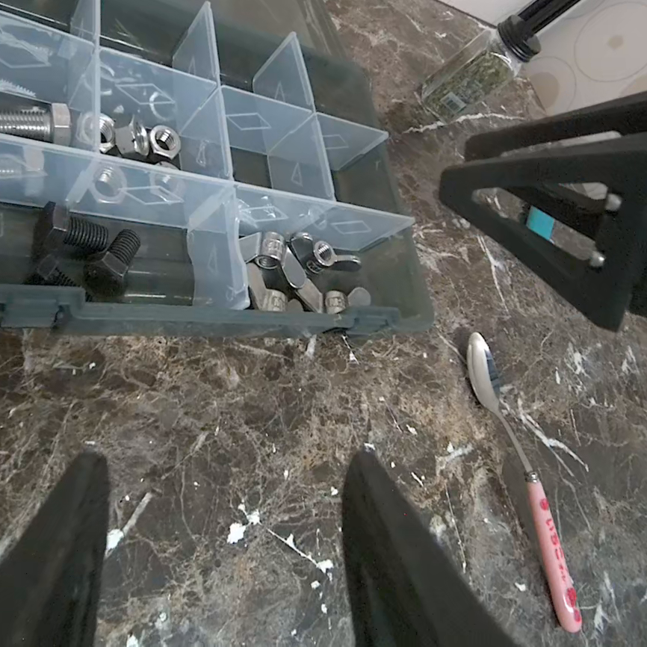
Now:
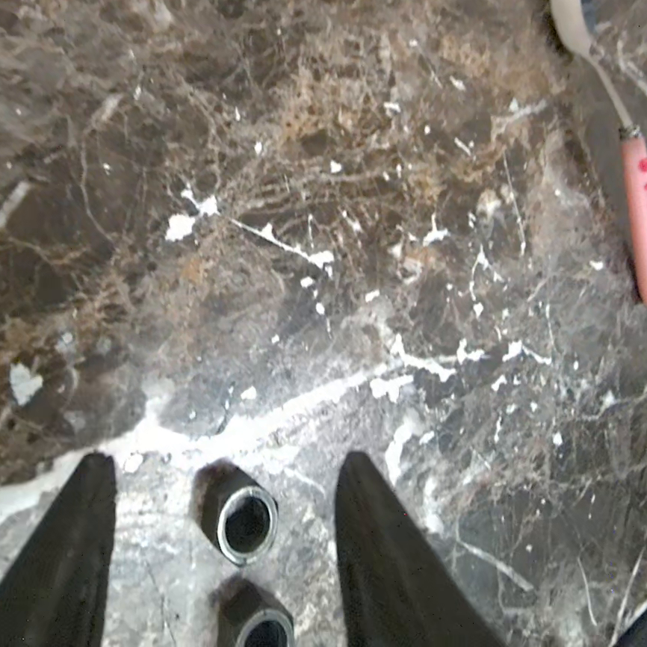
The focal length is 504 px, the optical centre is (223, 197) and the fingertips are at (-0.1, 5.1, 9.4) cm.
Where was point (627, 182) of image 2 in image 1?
[534, 517]
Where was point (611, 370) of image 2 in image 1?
out of view
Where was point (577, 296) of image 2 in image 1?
[508, 615]
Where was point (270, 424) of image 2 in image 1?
out of view
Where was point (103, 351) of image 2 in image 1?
[183, 630]
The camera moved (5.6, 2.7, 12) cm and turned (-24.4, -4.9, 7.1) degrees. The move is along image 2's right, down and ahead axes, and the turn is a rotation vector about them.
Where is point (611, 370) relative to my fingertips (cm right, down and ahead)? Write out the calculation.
In image 1: out of view, so can't triangulate
Depth by eye ≈ 24.4 cm
Right of the camera ≈ 18.9 cm
Down from the camera ≈ 7.9 cm
From the fingertips = (right, down, depth) - fingertips = (18.9, 7.9, 24.4) - (-0.1, 5.1, 9.4) = (19.0, 2.8, 15.0) cm
Would closing now pinch that exact spot? no
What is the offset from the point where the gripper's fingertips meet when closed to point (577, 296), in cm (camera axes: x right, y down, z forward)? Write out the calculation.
In image 1: (508, 615)
Lens distortion: small, but non-square pixels can throw off triangulation
Depth by eye ≈ 24.1 cm
Right of the camera ≈ 17.0 cm
Down from the camera ≈ 4.5 cm
From the fingertips = (right, down, depth) - fingertips = (17.0, 4.5, 24.1) - (-0.1, 5.1, 9.4) = (17.1, -0.6, 14.7) cm
Would closing now pinch that exact spot? no
